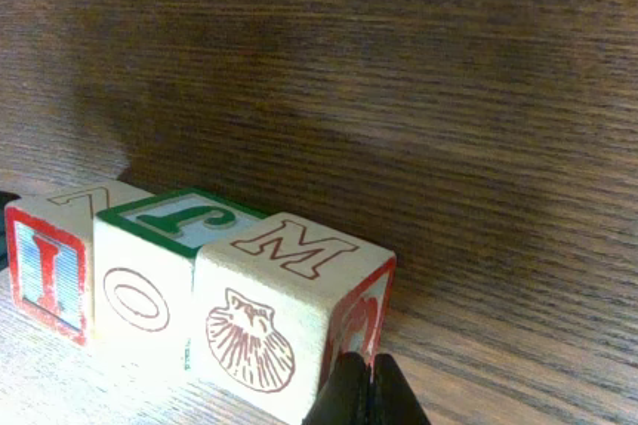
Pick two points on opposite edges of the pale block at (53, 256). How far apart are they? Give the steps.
True size: about 3.5 cm
Opposite edges: (29, 314), (83, 187)
Apparent size = sqrt((83 - 29)^2 + (314 - 187)^2) = 138 px
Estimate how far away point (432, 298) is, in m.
0.107
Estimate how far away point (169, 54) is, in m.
0.123
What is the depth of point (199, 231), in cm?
10.6
